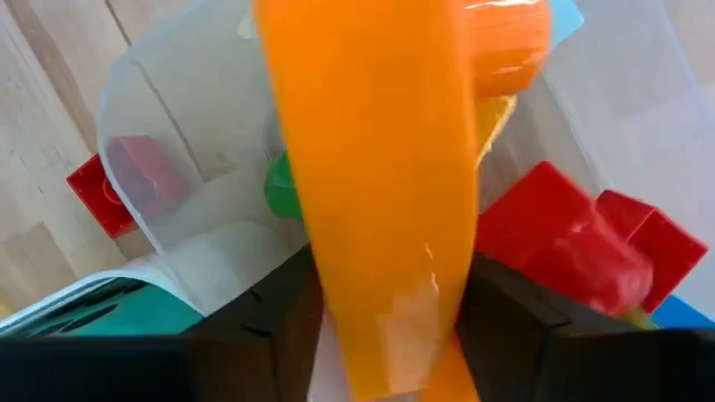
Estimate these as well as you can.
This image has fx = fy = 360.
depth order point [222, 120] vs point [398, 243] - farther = Point [222, 120].
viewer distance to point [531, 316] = 6.2 centimetres.
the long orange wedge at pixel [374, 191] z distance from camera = 7.2 centimetres.
